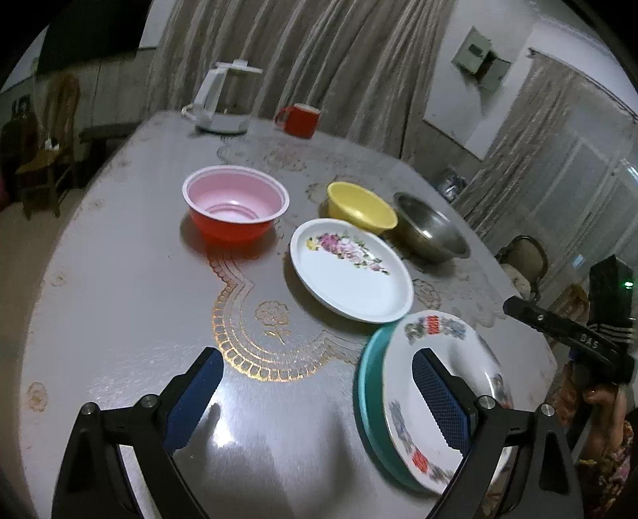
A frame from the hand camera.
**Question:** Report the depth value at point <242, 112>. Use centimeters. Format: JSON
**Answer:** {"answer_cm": 46.6}

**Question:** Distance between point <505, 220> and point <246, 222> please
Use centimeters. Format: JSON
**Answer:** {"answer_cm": 267.6}

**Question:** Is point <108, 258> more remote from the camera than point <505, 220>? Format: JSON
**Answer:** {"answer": false}

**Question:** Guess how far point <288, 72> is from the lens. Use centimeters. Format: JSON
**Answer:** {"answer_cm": 125.3}

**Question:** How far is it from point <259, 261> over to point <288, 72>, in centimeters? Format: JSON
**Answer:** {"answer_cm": 173.2}

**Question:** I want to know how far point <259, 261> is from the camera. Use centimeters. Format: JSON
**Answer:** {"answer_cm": 25.8}

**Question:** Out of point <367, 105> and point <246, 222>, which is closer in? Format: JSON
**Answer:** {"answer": "point <246, 222>"}

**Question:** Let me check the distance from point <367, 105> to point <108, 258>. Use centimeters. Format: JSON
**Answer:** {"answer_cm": 197.6}

